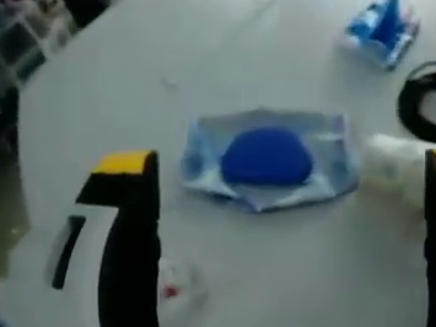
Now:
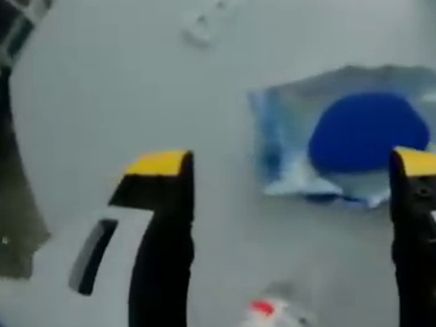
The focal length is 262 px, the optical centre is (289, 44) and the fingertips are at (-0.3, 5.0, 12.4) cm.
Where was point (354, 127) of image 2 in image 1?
[254, 150]
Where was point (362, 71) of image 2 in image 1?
[270, 113]
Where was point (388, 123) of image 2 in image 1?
[281, 151]
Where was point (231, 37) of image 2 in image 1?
[190, 83]
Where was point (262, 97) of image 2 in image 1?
[195, 124]
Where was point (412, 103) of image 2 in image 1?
[301, 139]
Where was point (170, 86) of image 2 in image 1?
[142, 113]
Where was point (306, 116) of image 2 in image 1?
[221, 140]
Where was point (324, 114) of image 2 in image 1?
[235, 141]
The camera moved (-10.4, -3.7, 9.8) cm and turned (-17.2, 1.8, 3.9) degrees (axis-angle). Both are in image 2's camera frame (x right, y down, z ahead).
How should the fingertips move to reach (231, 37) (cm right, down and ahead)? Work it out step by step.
Same point in image 1: (190, 83)
Lens distortion: too large to triangulate
Depth ≈ 31.4 cm
Right of the camera = (x - centre x) · depth / focal length = (231 - 289) · 31.4 / 262 = -7.0 cm
Down from the camera = (y - centre y) · depth / focal length = (37 - 44) · 31.4 / 262 = -0.8 cm
From the fingertips = (right, down, depth) - fingertips = (-7.0, -0.8, 31.4) - (-0.3, 5.0, 12.4) = (-6.7, -5.8, 19.0) cm
Between the fingers? no
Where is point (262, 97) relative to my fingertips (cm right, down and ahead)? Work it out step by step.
Same point in image 1: (195, 124)
Lens distortion: too large to triangulate
Depth ≈ 23.6 cm
Right of the camera = (x - centre x) · depth / focal length = (262 - 289) · 23.6 / 262 = -2.4 cm
Down from the camera = (y - centre y) · depth / focal length = (97 - 44) · 23.6 / 262 = 4.8 cm
From the fingertips = (right, down, depth) - fingertips = (-2.4, 4.8, 23.6) - (-0.3, 5.0, 12.4) = (-2.1, -0.2, 11.2) cm
Between the fingers? no
